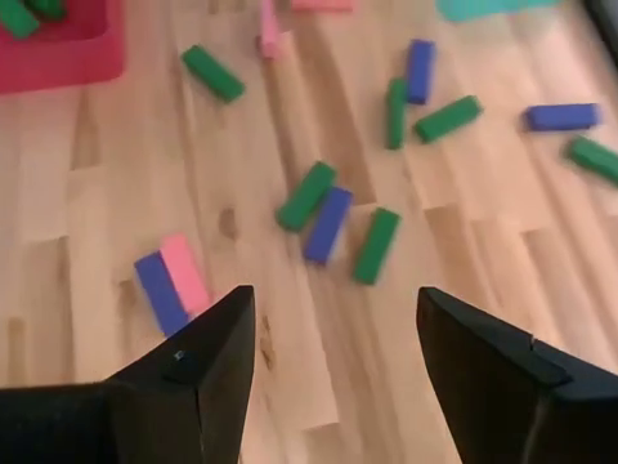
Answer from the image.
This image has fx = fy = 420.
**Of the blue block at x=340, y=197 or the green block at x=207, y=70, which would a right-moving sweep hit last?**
the blue block

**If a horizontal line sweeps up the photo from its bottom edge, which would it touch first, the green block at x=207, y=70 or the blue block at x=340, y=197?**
the blue block

